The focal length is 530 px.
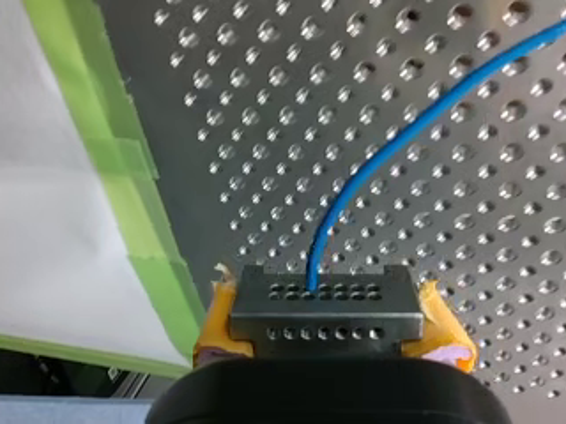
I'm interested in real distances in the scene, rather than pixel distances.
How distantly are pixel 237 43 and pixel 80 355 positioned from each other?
373 mm

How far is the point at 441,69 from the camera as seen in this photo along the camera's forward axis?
218mm

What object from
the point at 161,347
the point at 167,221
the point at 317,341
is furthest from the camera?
the point at 161,347

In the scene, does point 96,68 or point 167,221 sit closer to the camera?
point 96,68

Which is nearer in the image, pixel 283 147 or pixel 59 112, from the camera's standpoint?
pixel 283 147

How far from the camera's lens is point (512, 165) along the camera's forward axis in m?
0.232

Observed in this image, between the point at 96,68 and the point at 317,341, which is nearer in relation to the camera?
the point at 317,341

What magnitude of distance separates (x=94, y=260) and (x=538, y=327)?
0.297 metres

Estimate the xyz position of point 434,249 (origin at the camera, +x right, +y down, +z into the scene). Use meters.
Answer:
(0.080, 0.020, 0.278)

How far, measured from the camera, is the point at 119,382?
3.333ft

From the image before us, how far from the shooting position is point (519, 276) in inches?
10.54

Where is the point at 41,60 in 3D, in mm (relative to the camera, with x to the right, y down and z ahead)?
(-127, -80, 293)

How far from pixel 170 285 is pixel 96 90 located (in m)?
0.145

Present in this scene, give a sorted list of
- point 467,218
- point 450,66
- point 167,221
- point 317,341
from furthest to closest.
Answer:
1. point 167,221
2. point 467,218
3. point 450,66
4. point 317,341

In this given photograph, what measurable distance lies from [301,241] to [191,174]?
0.072m

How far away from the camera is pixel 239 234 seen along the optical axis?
0.320 metres

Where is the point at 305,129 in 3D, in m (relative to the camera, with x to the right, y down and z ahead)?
(0.011, -0.040, 0.258)

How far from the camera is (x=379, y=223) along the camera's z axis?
27.8cm

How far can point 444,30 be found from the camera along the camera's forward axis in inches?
8.19

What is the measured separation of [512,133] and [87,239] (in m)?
0.285

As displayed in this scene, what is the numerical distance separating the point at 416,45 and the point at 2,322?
1.521 ft

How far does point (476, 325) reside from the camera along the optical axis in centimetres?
29.9

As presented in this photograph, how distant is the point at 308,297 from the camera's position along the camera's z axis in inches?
4.57
